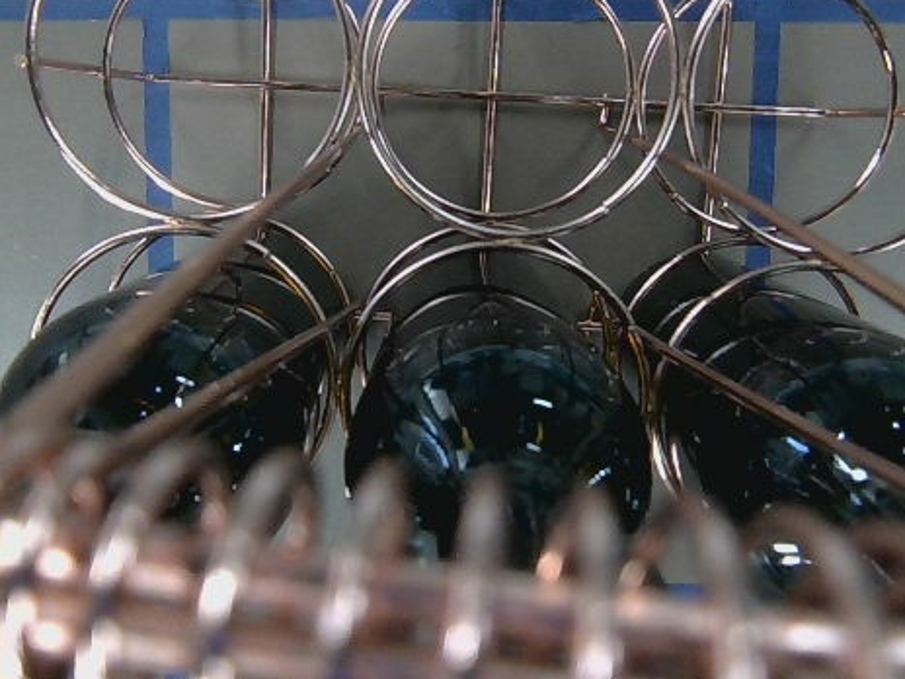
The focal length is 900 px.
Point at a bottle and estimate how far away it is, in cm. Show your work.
Position in the image: (506, 389)
Edge pixels: (349, 483), (624, 388)
Apparent size = √((624 - 349)² + (483 - 388)²) = 291 px
True size ≈ 6.7 cm
Distance = focal length · true size / apparent size = 900 · 6.7 / 291 = 20.7 cm
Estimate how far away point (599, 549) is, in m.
0.16
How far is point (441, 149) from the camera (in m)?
0.35
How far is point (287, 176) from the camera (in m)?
0.35
